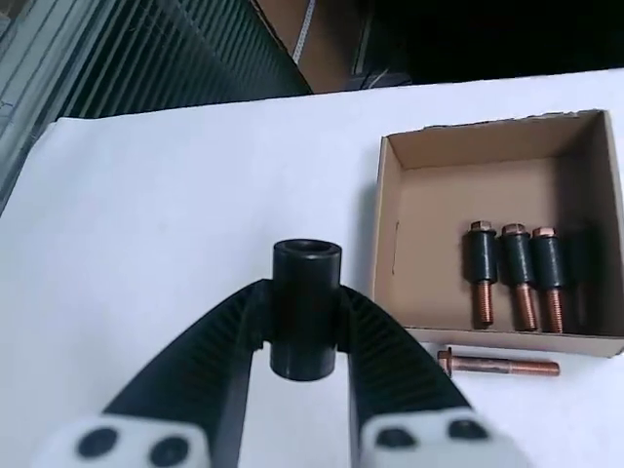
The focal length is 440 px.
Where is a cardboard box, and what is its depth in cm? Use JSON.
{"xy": [429, 245], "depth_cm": 34.1}
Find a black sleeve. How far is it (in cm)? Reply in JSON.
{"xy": [304, 323], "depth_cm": 12.9}
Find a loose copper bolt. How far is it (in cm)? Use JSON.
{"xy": [499, 367], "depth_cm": 28.8}
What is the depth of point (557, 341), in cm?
26.0
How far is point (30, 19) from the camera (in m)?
0.60
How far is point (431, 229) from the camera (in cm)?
34.5
